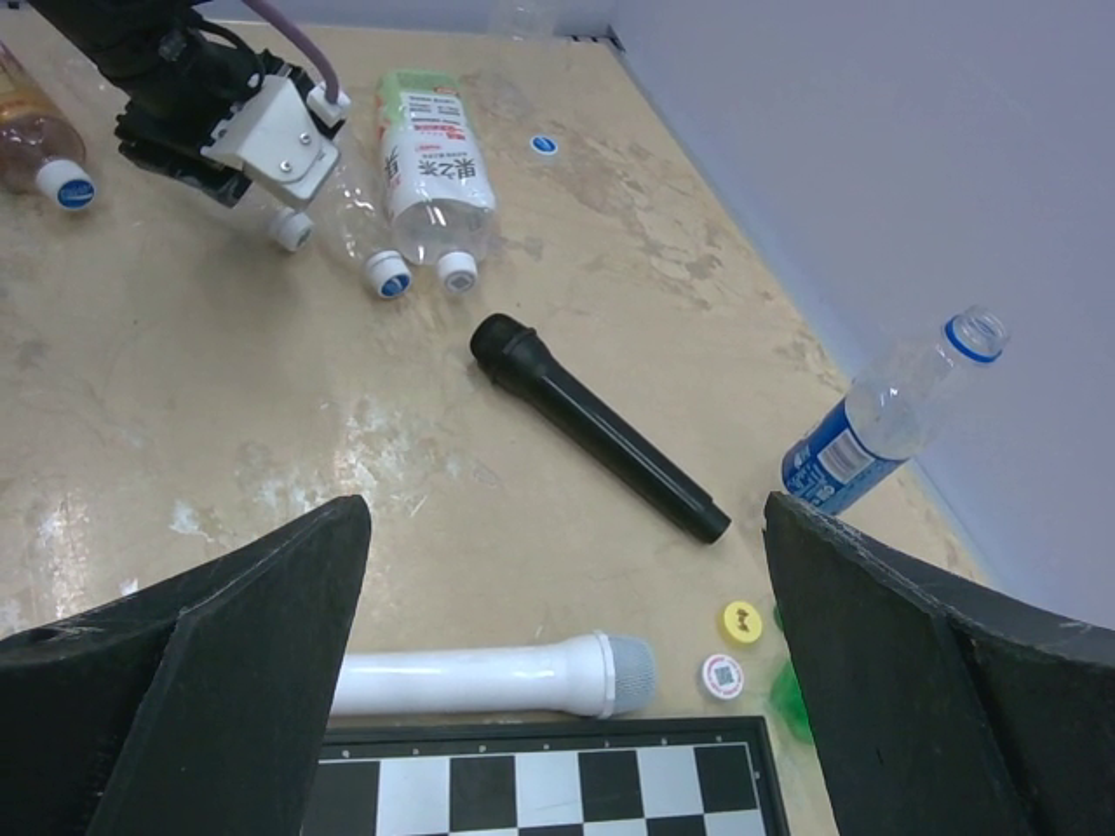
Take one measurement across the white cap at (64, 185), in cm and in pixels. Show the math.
Real size ≈ 2.9 cm
Edges: (51, 199), (81, 169)
Size in pixels = √((81 - 51)² + (199 - 169)²) = 42 px
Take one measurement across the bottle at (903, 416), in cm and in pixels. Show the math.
Real size ≈ 5.3 cm
Edges: (862, 375), (928, 441)
Size in pixels = √((928 - 862)² + (441 - 375)²) = 93 px
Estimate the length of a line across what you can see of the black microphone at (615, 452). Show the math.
Real size ≈ 23.1 cm
Edges: (481, 325), (711, 543)
Size in pixels = √((711 - 481)² + (543 - 325)²) = 317 px
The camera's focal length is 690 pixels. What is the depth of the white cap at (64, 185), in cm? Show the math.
Depth = focal length · real size / size in pixels = 690 · 2.9 / 42 = 47.6 cm
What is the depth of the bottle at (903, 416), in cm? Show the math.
Depth = focal length · real size / size in pixels = 690 · 5.3 / 93 = 39.3 cm
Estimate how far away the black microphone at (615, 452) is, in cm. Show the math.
Depth = focal length · real size / size in pixels = 690 · 23.1 / 317 = 50.3 cm
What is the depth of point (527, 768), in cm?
36.9
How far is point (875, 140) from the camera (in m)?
0.610
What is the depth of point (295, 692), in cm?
11.0
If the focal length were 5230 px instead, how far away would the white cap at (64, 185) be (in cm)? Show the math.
Depth = focal length · real size / size in pixels = 5230 · 2.9 / 42 = 361.1 cm
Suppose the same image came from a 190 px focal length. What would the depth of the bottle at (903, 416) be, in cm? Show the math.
Depth = focal length · real size / size in pixels = 190 · 5.3 / 93 = 10.8 cm
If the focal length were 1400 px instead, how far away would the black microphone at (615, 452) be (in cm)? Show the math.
Depth = focal length · real size / size in pixels = 1400 · 23.1 / 317 = 102.0 cm
